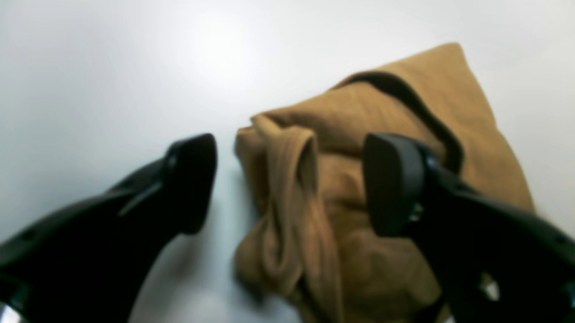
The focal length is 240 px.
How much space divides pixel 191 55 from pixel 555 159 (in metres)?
0.40

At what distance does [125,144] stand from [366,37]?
19.4cm

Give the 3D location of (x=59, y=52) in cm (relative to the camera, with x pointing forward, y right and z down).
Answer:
(13.8, -13.4, -6.4)

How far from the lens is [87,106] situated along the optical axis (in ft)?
0.47

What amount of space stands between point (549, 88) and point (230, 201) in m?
0.38

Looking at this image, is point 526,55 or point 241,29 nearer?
point 241,29

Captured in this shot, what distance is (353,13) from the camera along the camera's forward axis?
19.6 cm

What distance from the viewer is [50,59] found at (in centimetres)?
13.6

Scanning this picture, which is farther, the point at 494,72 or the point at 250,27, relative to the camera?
the point at 494,72

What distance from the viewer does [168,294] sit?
0.504 ft

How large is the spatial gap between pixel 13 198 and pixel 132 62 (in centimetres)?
10.1

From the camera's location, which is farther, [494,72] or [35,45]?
[494,72]

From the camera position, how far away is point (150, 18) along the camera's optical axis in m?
0.15

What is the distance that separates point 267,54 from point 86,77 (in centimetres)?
11.2

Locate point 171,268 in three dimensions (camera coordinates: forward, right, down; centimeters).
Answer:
(15.4, -7.7, 6.6)

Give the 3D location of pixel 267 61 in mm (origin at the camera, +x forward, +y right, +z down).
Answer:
(174, -18, -73)

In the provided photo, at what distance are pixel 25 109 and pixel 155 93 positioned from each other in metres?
0.07

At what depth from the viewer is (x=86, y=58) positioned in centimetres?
14.2

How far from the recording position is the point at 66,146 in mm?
139

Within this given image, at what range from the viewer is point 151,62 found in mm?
152

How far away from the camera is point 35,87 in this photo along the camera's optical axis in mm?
134
